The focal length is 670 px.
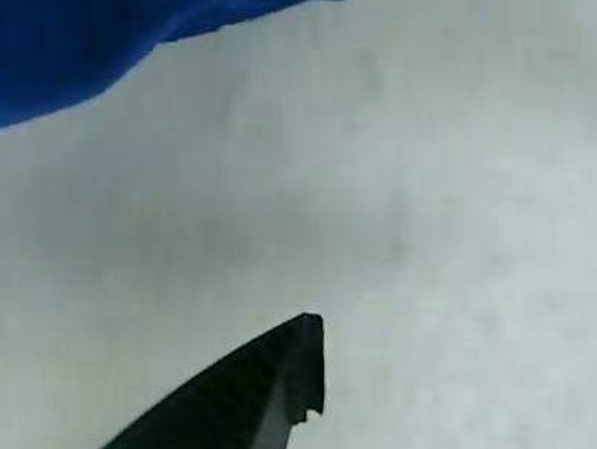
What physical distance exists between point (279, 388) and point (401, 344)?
6.3cm

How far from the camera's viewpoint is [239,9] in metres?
0.160

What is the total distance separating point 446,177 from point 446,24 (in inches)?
1.40

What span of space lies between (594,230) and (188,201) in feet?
0.323

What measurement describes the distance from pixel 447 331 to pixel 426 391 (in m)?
0.017

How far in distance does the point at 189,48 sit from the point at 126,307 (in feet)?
0.209

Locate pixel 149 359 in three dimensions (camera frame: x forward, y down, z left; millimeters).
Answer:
(172, 34, 37)

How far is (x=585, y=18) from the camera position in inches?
5.93

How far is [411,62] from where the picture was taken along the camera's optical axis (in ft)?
0.522

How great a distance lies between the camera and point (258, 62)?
160mm

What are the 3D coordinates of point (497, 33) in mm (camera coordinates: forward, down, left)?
(154, -44, -46)

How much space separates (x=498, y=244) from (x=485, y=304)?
0.051ft

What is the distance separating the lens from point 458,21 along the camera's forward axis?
0.156 meters

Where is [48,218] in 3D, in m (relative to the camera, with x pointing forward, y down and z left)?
(0.168, -0.001, 0.059)

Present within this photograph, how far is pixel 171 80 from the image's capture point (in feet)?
0.530

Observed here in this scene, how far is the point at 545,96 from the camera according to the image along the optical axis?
0.155 m

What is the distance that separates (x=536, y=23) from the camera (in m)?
0.152

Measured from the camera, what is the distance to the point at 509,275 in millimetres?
163
